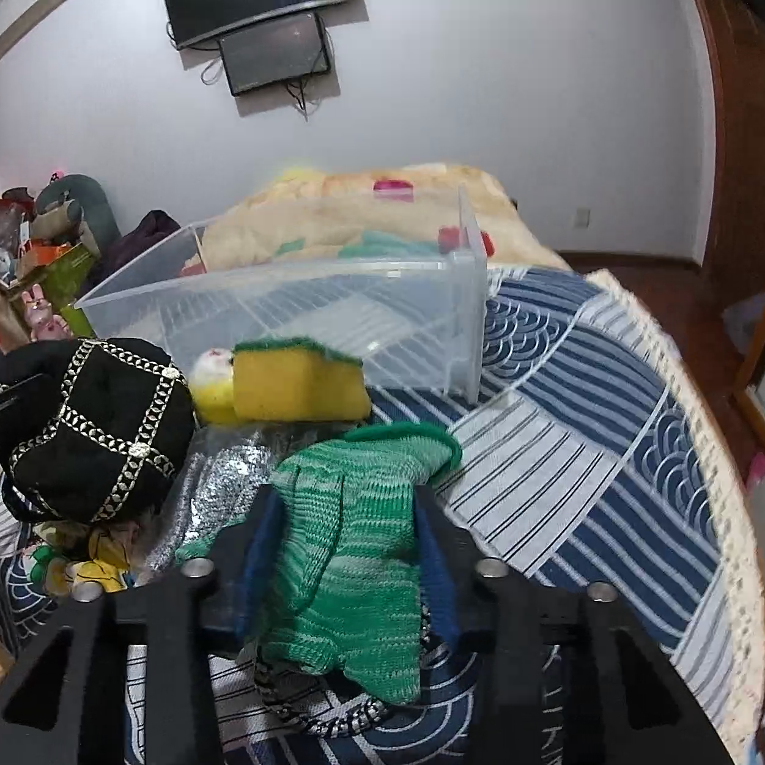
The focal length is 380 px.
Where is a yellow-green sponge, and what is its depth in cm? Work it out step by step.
Pixel: (295, 379)
Endpoints: (301, 337), (302, 420)
Apparent size = √((302 - 301)² + (420 - 337)²) = 83 px
True size ≈ 3.0 cm
Depth = focal length × true size / apparent size = 380 × 3.0 / 83 = 13.7 cm
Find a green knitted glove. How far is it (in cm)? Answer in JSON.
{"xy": [343, 603], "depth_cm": 9.0}
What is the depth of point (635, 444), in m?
0.14
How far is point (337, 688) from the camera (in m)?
0.10
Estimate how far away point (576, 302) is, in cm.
20.9
